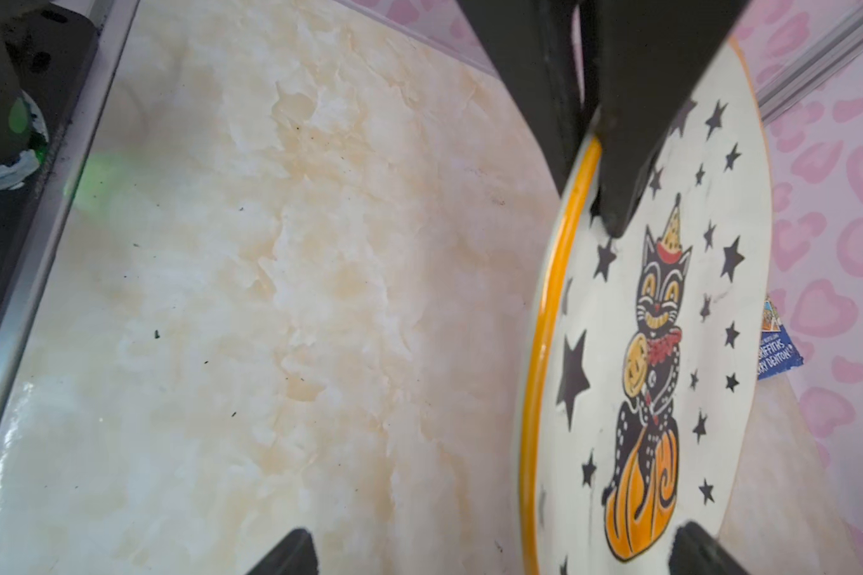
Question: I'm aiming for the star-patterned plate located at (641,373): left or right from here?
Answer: Right, that's it.

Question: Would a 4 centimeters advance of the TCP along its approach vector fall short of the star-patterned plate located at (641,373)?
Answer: Yep.

